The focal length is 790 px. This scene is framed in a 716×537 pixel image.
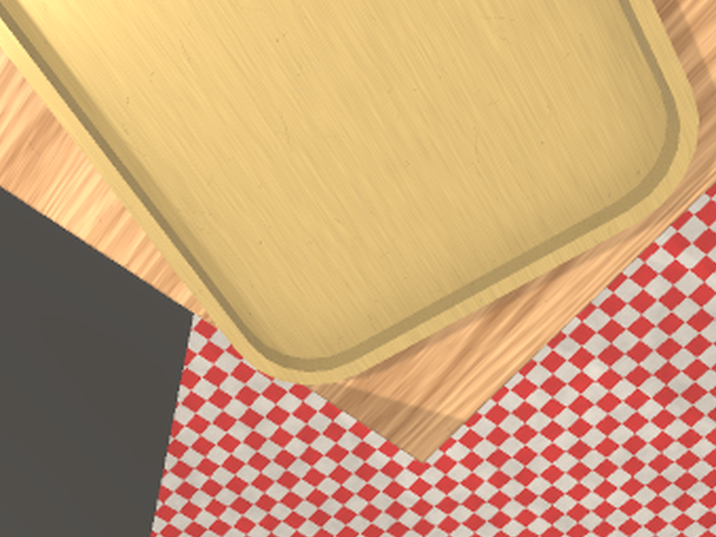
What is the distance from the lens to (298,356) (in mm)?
416

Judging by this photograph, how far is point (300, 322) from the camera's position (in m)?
0.408

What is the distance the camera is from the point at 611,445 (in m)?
1.646

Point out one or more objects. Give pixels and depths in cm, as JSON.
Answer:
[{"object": "tray", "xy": [313, 22], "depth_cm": 34.7}]

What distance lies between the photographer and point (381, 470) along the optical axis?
1624 millimetres

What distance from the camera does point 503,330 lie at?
42.5cm

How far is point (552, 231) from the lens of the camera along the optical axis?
0.401m

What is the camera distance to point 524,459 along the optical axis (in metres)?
1.643

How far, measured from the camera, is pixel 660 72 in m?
0.363
